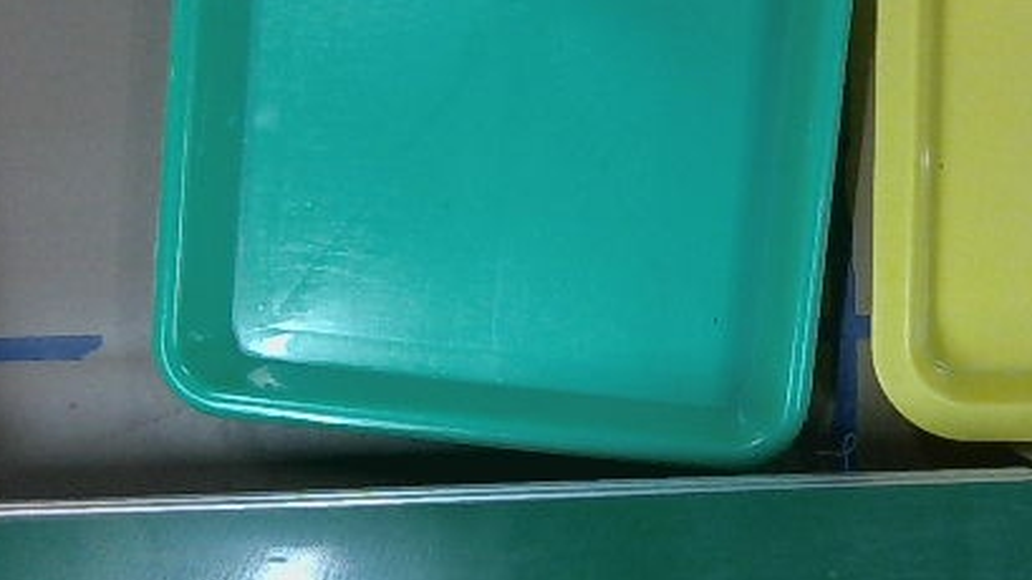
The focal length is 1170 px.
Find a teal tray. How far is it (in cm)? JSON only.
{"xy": [510, 18], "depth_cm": 45.7}
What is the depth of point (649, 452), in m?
0.45
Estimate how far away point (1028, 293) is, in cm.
45.8
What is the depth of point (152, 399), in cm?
47.9
